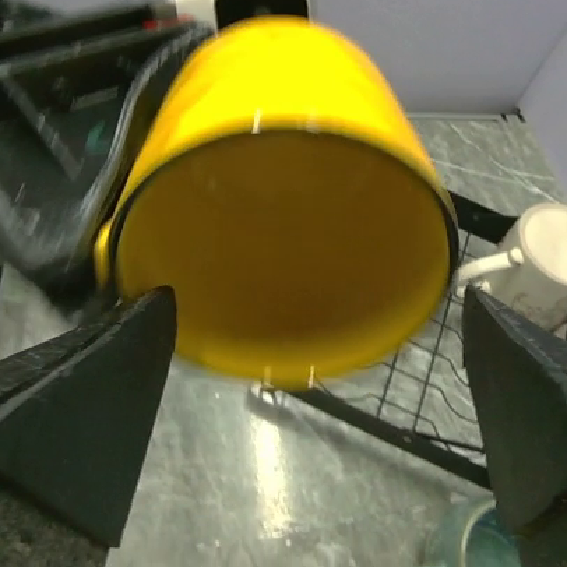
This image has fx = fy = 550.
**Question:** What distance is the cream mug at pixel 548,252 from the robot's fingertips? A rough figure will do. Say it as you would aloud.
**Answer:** Forty-three centimetres.

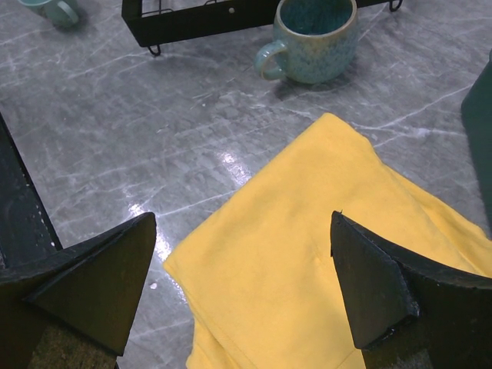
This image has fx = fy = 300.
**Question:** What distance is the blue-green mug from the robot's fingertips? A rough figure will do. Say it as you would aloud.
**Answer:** Twenty-seven centimetres.

